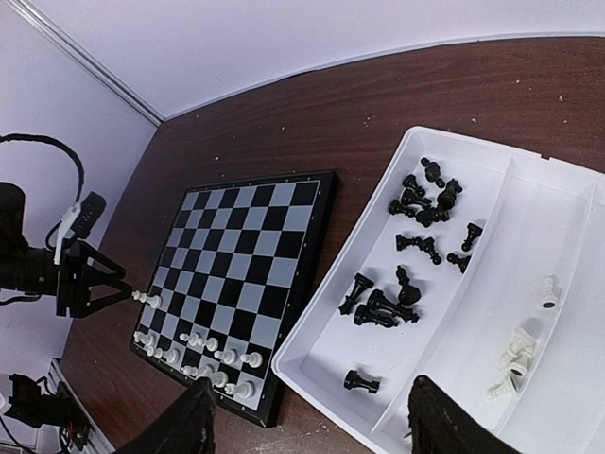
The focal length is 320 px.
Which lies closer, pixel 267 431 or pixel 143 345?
pixel 267 431

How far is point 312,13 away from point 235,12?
0.140 m

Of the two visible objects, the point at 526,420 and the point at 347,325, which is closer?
the point at 526,420

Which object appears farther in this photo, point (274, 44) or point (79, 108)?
point (79, 108)

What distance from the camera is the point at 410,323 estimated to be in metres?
0.254

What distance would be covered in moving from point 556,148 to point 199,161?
55.6 cm

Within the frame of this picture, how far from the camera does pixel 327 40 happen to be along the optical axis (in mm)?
480

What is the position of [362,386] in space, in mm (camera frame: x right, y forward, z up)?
(46, 241, -134)

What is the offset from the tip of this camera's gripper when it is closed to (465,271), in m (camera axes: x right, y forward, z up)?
(0.119, 0.130, 0.018)

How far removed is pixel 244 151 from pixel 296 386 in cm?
37.6

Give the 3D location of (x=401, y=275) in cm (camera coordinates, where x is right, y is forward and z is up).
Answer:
(8.3, 27.3, -4.5)

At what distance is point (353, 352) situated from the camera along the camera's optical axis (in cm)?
26.8

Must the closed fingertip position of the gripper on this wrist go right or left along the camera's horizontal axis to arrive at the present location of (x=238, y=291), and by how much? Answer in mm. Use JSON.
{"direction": "left", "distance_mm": 79}

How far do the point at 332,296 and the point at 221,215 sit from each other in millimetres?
217

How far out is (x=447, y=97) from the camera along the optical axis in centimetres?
34.6

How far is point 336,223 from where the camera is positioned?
1.138 ft

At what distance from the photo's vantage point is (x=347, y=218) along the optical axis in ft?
1.125

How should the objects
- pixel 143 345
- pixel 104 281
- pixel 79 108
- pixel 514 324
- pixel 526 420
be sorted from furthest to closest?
pixel 79 108 > pixel 143 345 > pixel 104 281 > pixel 514 324 > pixel 526 420

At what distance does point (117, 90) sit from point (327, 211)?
0.740 meters

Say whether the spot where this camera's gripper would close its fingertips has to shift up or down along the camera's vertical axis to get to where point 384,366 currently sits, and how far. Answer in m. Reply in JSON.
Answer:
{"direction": "down", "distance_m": 0.065}

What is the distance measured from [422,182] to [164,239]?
1.387ft

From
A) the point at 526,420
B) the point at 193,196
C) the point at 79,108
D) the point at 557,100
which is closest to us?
the point at 526,420

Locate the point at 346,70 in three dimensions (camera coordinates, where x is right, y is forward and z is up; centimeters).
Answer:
(6.3, 47.3, 24.7)

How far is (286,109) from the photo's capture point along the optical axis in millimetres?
502

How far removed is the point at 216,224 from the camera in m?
0.426

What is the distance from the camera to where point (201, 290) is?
383mm

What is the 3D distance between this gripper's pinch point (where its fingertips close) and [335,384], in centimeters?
19.1
